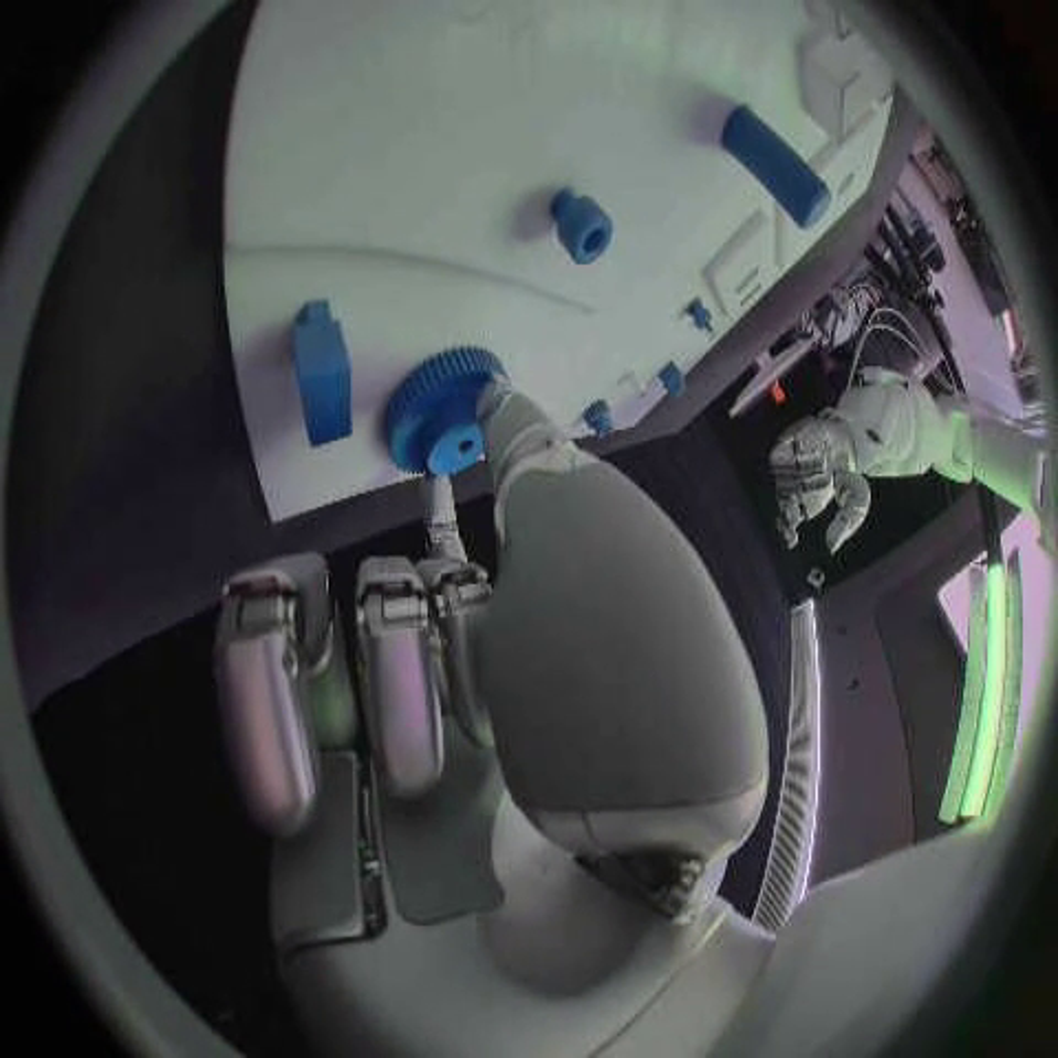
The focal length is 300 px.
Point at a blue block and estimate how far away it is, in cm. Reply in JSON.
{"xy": [322, 369], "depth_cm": 5.5}
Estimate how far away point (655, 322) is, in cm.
17.1
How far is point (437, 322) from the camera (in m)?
0.089
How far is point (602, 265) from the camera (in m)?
0.095
